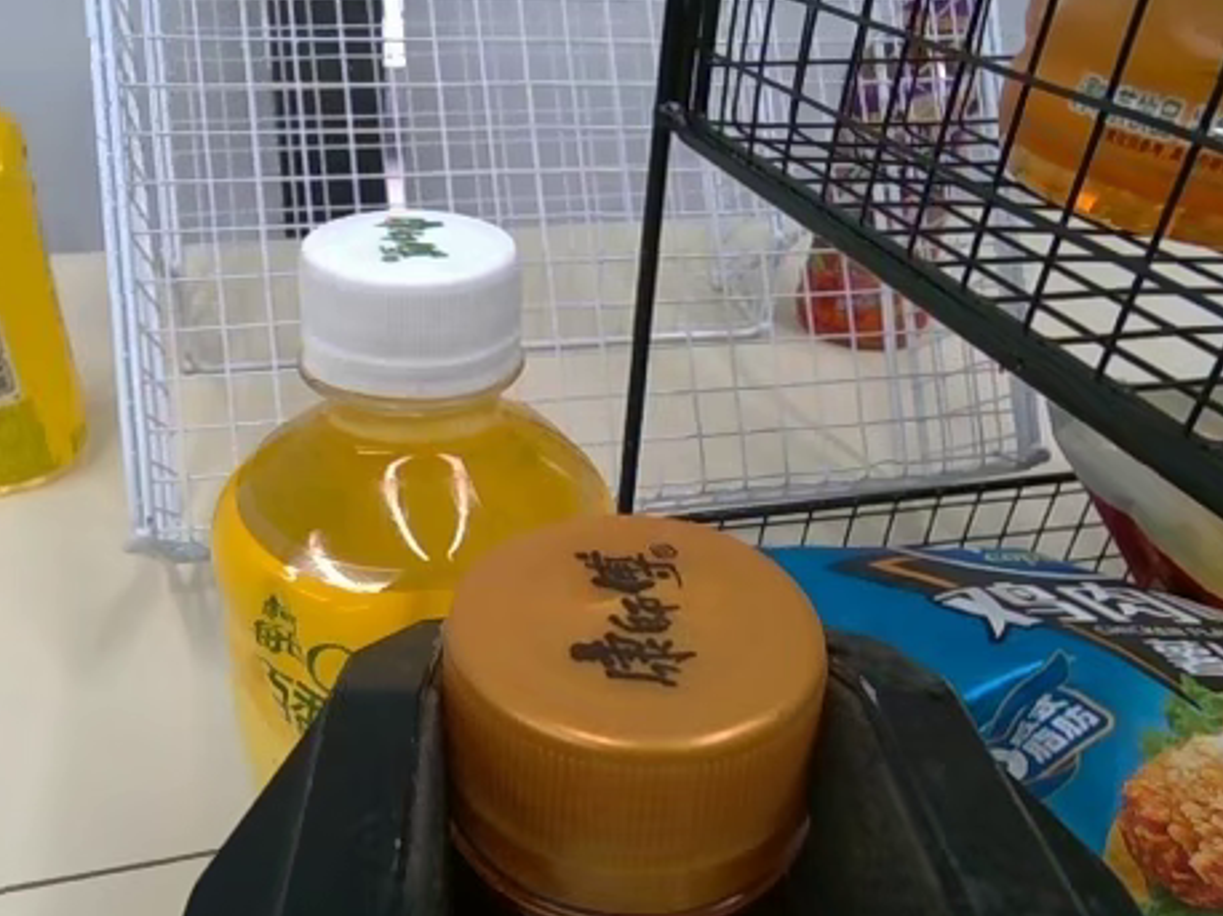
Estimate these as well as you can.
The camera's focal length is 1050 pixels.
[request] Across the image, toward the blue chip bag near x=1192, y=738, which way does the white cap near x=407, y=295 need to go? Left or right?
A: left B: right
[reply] B
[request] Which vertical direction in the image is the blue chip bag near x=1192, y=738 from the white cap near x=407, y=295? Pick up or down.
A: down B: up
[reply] A
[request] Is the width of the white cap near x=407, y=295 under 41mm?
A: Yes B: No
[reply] A
